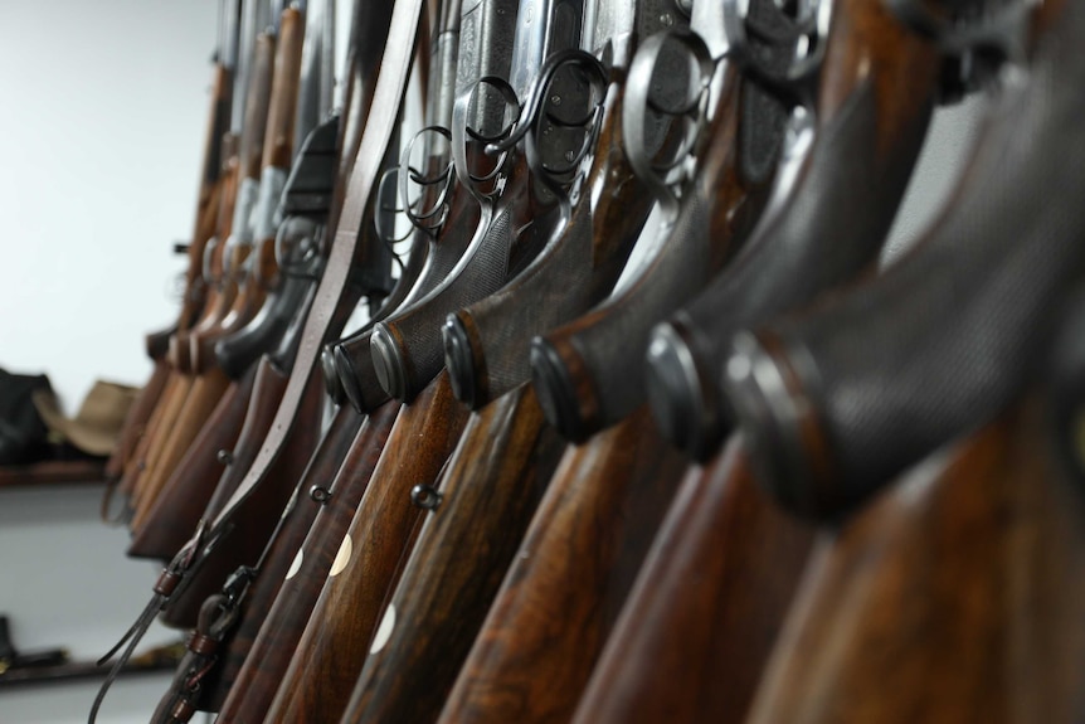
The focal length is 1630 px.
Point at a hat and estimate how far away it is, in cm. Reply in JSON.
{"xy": [89, 416], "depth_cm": 341.9}
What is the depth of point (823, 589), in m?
0.871
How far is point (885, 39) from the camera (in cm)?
98.4
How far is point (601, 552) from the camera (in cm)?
103.6
